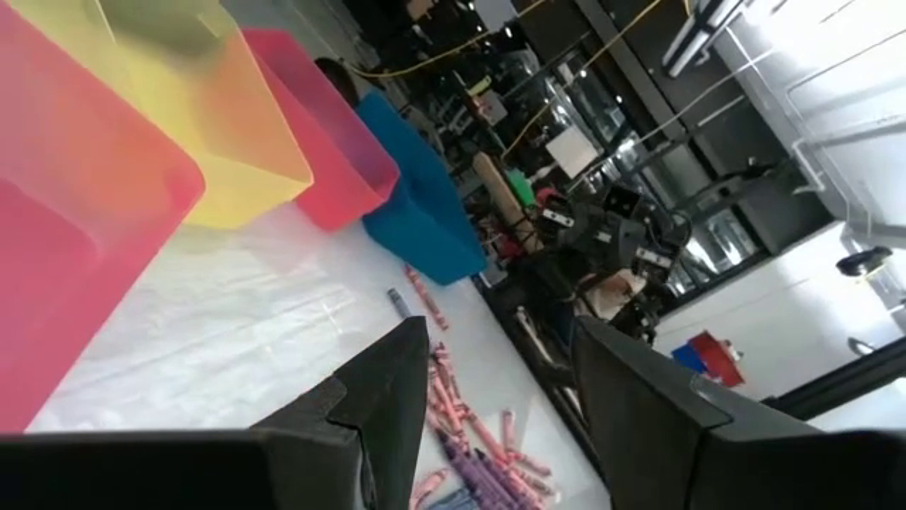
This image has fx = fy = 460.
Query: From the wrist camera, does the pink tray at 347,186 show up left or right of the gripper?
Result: Confirmed: left.
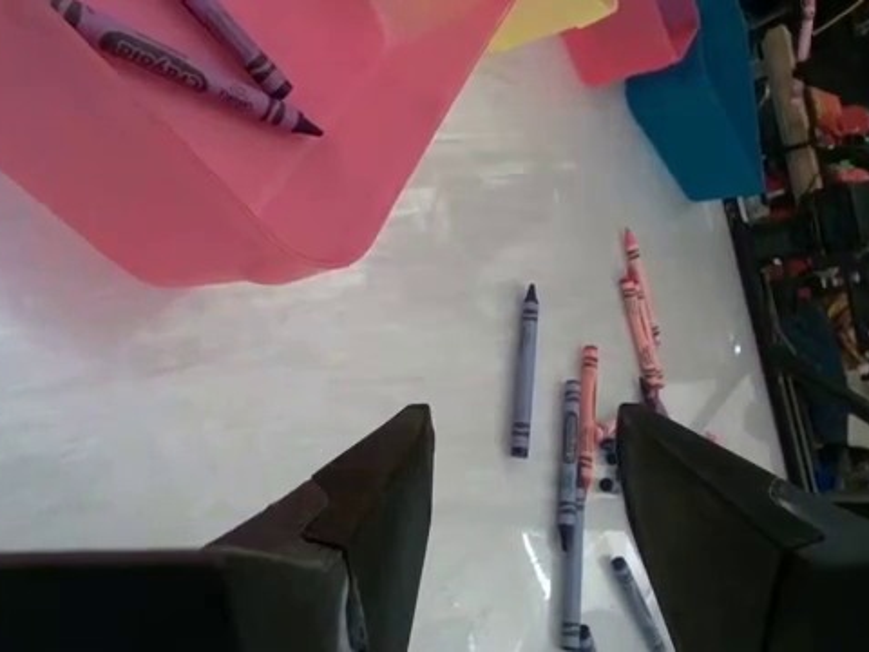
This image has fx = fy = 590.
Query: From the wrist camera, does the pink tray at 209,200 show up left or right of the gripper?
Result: Confirmed: left.
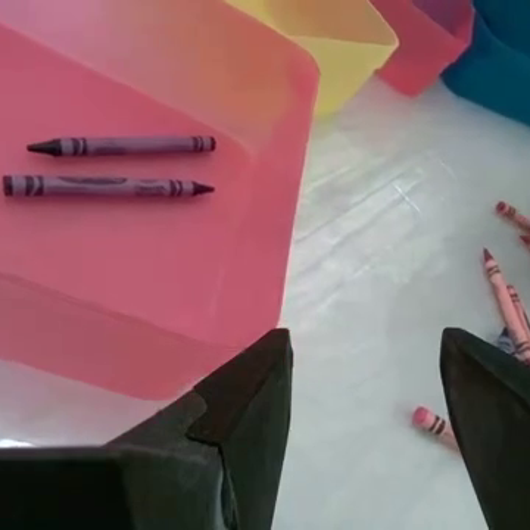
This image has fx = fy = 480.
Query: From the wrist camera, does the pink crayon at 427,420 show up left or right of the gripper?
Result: Confirmed: right.
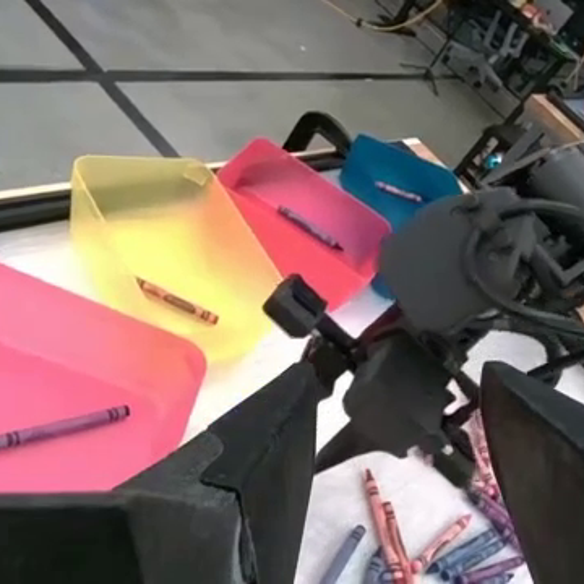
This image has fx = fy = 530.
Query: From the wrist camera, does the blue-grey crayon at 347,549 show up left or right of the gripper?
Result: Confirmed: left.
